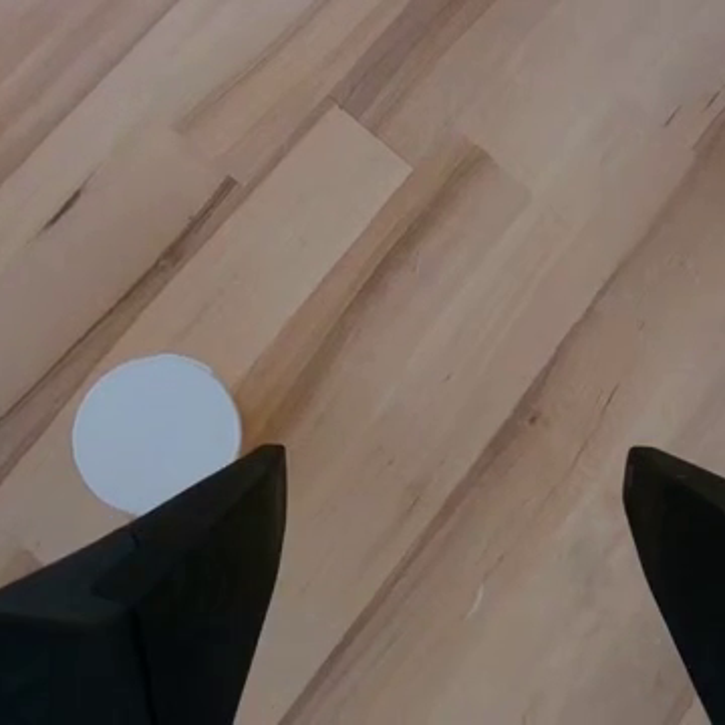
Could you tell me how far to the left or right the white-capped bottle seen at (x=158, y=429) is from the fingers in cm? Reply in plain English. Estimate: 8.1 cm to the left.
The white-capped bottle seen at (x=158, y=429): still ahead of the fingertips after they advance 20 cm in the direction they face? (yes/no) no
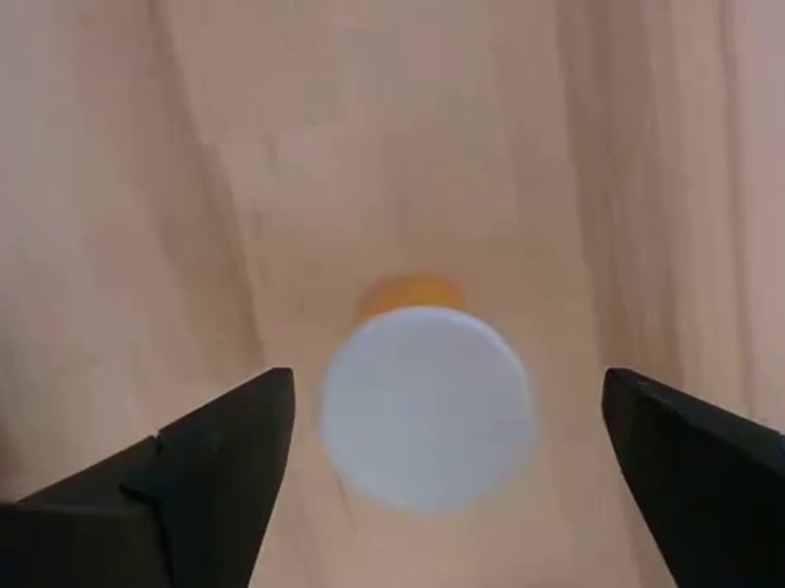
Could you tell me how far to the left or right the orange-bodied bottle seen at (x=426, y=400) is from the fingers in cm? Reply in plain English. Estimate: 0.6 cm to the left.
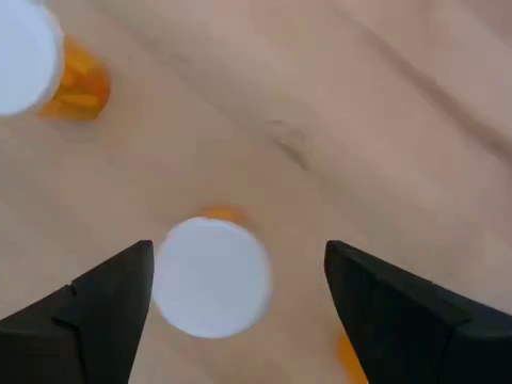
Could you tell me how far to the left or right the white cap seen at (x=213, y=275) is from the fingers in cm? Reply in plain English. Estimate: 0.9 cm to the left.
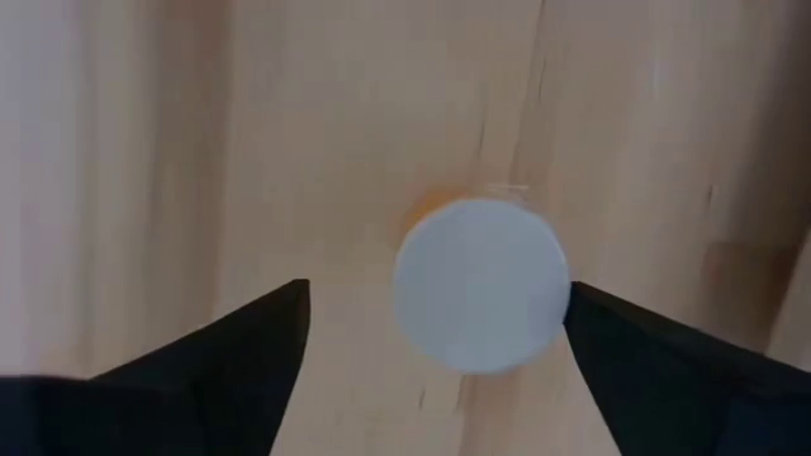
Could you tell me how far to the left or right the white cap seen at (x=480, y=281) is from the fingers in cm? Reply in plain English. Estimate: 0.8 cm to the right.
